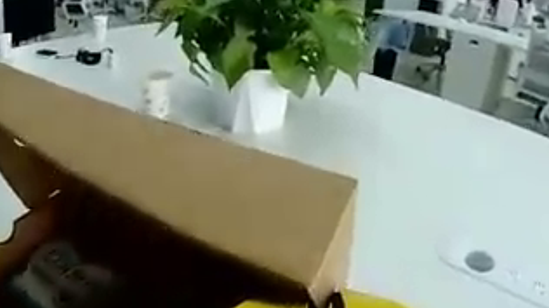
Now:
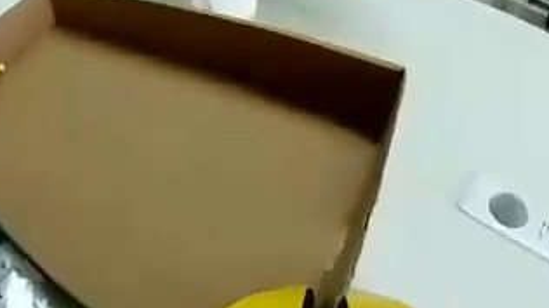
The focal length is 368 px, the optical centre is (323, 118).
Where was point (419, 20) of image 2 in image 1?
[413, 126]
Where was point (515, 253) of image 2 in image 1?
[488, 290]
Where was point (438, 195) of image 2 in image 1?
[428, 253]
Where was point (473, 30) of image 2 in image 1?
[458, 132]
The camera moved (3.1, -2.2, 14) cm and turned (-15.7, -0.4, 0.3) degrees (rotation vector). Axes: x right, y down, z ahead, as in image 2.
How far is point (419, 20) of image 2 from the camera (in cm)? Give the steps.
In image 1: (413, 126)
Lens distortion: small
Without the rotation = (413, 126) rotated by (15.7, 0.4, -0.3) degrees = (419, 23)
Disparity in y = 23 − 20 = 3 px, too small to triangulate
Depth by eye ≈ 61.8 cm
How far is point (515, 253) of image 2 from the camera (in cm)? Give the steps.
In image 1: (488, 290)
Lens distortion: too large to triangulate
Depth by eye ≈ 26.1 cm
